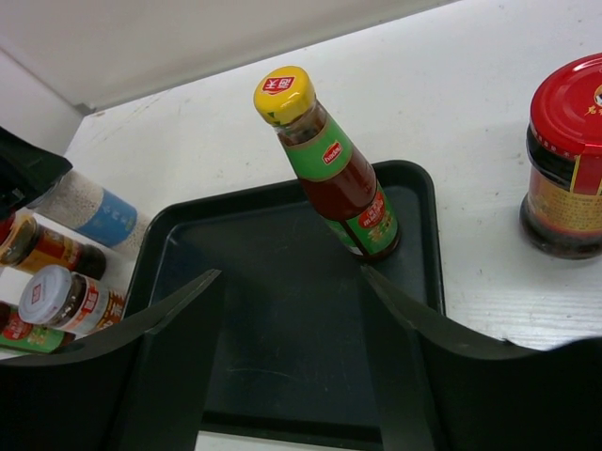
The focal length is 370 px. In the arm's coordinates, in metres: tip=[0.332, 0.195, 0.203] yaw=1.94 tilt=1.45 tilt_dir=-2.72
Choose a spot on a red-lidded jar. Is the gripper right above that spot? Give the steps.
Red-lidded jar: pixel (561, 209)
Where the gripper would land: (398, 365)
Error right in the picture ≈ 0.125 m
Error up in the picture ≈ 0.063 m
Picture right, in the arm's axes = (cos(yaw), sin(yaw)) = (cos(1.94), sin(1.94)) = (-0.361, 0.933)
Picture up, in the arm's axes = (-sin(yaw), cos(yaw)) = (-0.933, -0.361)
Move = error right × picture right + error up × picture up = 0.125 × (-0.361, 0.933) + 0.063 × (-0.933, -0.361) = (-0.104, 0.094) m
Goal = tip + move = (0.332, 0.195) + (-0.104, 0.094) = (0.228, 0.289) m
Length of the move = √((-0.104)² + 0.094²) = 0.140 m
Lined up (within 0.02 m)? 0.140 ≥ 0.02, so no
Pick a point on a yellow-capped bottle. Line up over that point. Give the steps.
Yellow-capped bottle: pixel (340, 182)
Where the gripper would land: (398, 365)
Error right in the picture ≈ 0.005 m (as if seen from straight overhead; perspective puts the point's pixel left of the landing spot)
Error up in the picture ≈ 0.091 m
Picture right, in the arm's axes = (cos(yaw), sin(yaw)) = (cos(1.94), sin(1.94)) = (-0.361, 0.933)
Picture up, in the arm's axes = (-sin(yaw), cos(yaw)) = (-0.933, -0.361)
Move = error right × picture right + error up × picture up = 0.005 × (-0.361, 0.933) + 0.091 × (-0.933, -0.361) = (-0.087, -0.028) m
Goal = tip + move = (0.332, 0.195) + (-0.087, -0.028) = (0.245, 0.167) m
Length of the move = √((-0.087)² + (-0.028)²) = 0.091 m
Lined up before the move (within 0.02 m)? 0.091 ≥ 0.02, so no
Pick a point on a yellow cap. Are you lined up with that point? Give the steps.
Yellow cap: pixel (285, 94)
Where the gripper would land: (398, 365)
Error right in the picture ≈ 0.003 m
Error up in the picture ≈ 0.099 m
Picture right, in the arm's axes = (cos(yaw), sin(yaw)) = (cos(1.94), sin(1.94)) = (-0.361, 0.933)
Picture up, in the arm's axes = (-sin(yaw), cos(yaw)) = (-0.933, -0.361)
Move = error right × picture right + error up × picture up = 0.003 × (-0.361, 0.933) + 0.099 × (-0.933, -0.361) = (-0.093, -0.033) m
Goal = tip + move = (0.332, 0.195) + (-0.093, -0.033) = (0.239, 0.162) m
Length of the move = √((-0.093)² + (-0.033)²) = 0.099 m
Lined up (within 0.02 m)? 0.099 ≥ 0.02, so no
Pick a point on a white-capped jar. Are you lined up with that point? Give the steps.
White-capped jar: pixel (61, 300)
Where the gripper would land: (398, 365)
Error right in the picture ≈ -0.304 m
Error up in the picture ≈ 0.075 m
Picture right, in the arm's axes = (cos(yaw), sin(yaw)) = (cos(1.94), sin(1.94)) = (-0.361, 0.933)
Picture up, in the arm's axes = (-sin(yaw), cos(yaw)) = (-0.933, -0.361)
Move = error right × picture right + error up × picture up = -0.304 × (-0.361, 0.933) + 0.075 × (-0.933, -0.361) = (0.040, -0.311) m
Goal = tip + move = (0.332, 0.195) + (0.040, -0.311) = (0.372, -0.116) m
Length of the move = √(0.040² + (-0.311)²) = 0.314 m
Lined up (within 0.02 m)? 0.314 ≥ 0.02, so no
